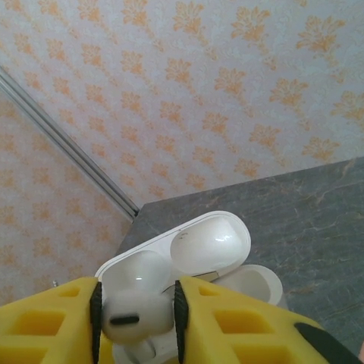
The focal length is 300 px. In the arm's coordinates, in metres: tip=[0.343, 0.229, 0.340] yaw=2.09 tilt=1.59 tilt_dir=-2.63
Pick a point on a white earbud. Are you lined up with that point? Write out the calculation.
White earbud: pixel (135, 314)
Going straight down, the gripper lands at: (140, 290)
Error right in the image ≈ 0.000 m
Error up in the image ≈ -0.010 m
Image right, in the arm's axes = (cos(yaw), sin(yaw)) = (cos(2.09), sin(2.09)) = (-0.496, 0.868)
Image up, in the arm's axes = (-sin(yaw), cos(yaw)) = (-0.868, -0.496)
Move = error right * image right + error up * image up = 0.000 * (-0.496, 0.868) + (-0.010) * (-0.868, -0.496) = (0.009, 0.005) m
Goal = tip + move = (0.343, 0.229) + (0.009, 0.005) = (0.352, 0.234) m
Distance to move = sqrt(0.009^2 + 0.005^2) = 0.010 m
Lined up (within 0.02 m)? 0.010 < 0.02, so yes
